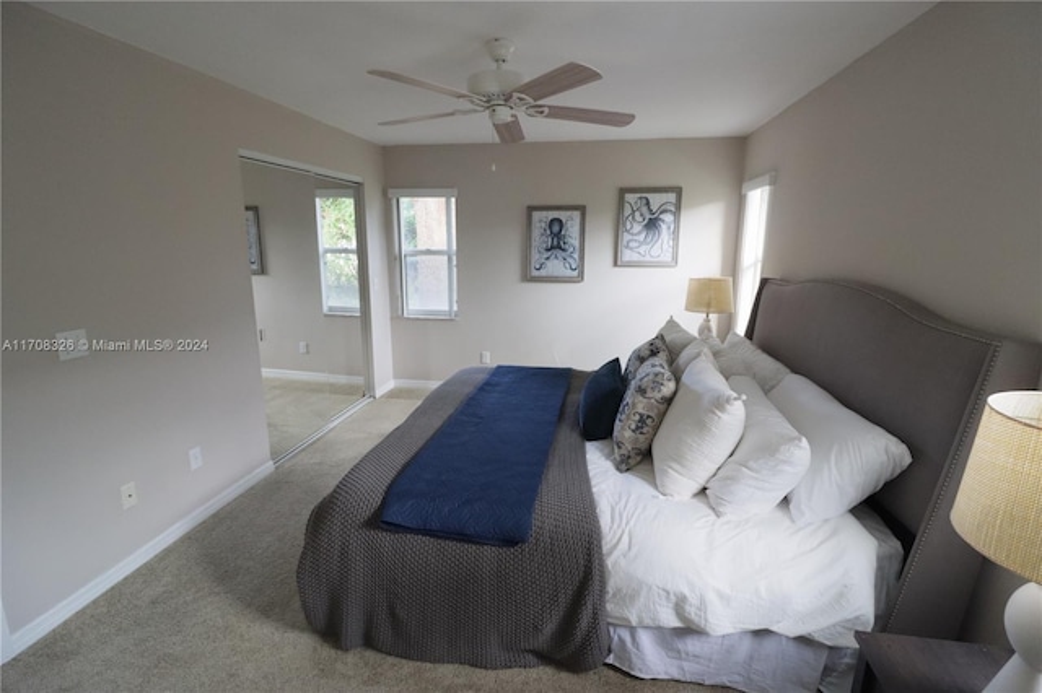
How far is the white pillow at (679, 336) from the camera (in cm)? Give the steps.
Endpoints: (662, 326), (685, 348)
Physical size ≈ 18.6 cm
Size in the image = sqrt((685 - 662)^2 + (348 - 326)^2) = 32 px
Focal length ≈ 470 px
Depth = focal length * physical size / size in the image = 470 * 18.6 / 32 = 273.2 cm
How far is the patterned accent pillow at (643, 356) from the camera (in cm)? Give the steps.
Endpoints: (623, 369), (669, 352)
Physical size ≈ 26.1 cm
Size in the image = sqrt((669 - 623)^2 + (369 - 352)^2) = 49 px
Depth = focal length * physical size / size in the image = 470 * 26.1 / 49 = 250.3 cm
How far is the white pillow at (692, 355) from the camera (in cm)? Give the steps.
Endpoints: (672, 371), (721, 347)
Physical size ≈ 26.9 cm
Size in the image = sqrt((721 - 672)^2 + (371 - 347)^2) = 55 px
Depth = focal length * physical size / size in the image = 470 * 26.9 / 55 = 229.9 cm
